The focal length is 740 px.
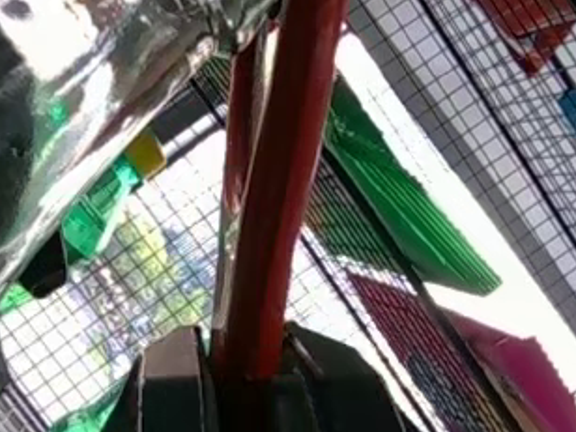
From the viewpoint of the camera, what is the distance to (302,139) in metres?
0.075

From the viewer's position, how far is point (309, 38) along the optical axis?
0.073m

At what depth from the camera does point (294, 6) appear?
0.073 m

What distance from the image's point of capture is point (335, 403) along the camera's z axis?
2.89 inches

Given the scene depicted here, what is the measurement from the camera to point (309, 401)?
7.5cm

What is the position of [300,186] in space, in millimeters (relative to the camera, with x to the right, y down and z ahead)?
(1, -3, 76)

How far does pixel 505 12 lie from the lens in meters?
0.485

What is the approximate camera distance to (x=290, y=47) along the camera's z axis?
2.88 inches

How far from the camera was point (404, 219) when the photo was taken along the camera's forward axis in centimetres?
27.0

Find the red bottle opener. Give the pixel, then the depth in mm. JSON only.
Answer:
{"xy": [288, 116], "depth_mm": 74}
